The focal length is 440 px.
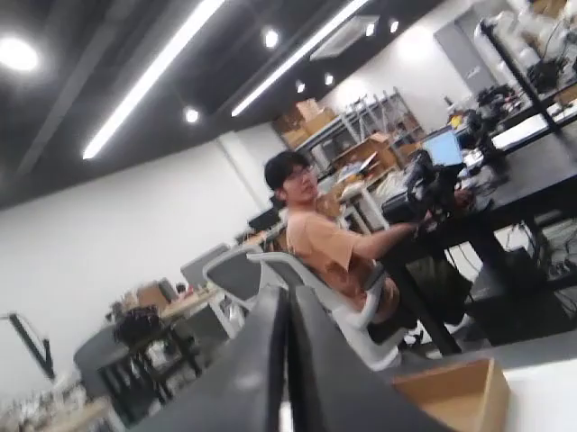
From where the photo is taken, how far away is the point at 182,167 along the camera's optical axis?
6.414 m

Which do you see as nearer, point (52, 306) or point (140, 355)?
point (140, 355)

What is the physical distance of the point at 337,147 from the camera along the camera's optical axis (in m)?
6.720

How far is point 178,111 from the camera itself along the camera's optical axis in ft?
19.270

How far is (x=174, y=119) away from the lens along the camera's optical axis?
237.02 inches

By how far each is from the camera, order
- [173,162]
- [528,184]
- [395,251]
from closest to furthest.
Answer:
[528,184], [395,251], [173,162]

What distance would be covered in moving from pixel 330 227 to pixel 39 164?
479.0cm

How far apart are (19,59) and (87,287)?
2524 millimetres

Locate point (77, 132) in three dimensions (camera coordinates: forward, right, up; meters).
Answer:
(5.065, -2.392, 0.723)

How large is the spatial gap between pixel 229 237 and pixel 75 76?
123.01 inches

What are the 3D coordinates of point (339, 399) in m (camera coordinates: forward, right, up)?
(0.069, 0.008, -0.031)

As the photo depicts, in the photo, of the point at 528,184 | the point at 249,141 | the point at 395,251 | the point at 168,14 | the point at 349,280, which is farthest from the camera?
the point at 249,141

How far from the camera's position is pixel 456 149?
1.709 metres

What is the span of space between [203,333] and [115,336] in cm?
258.5

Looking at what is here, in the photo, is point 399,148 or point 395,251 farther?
point 399,148

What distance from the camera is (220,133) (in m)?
7.057

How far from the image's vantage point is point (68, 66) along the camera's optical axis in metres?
3.906

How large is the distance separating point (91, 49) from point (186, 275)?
2.429m

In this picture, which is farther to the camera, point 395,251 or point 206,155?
point 206,155

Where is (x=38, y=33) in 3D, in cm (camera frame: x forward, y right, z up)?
(349.7, -196.2, 127.6)

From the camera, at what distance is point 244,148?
23.673ft

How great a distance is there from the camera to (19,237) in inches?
188.21

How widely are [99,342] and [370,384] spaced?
3.266 metres
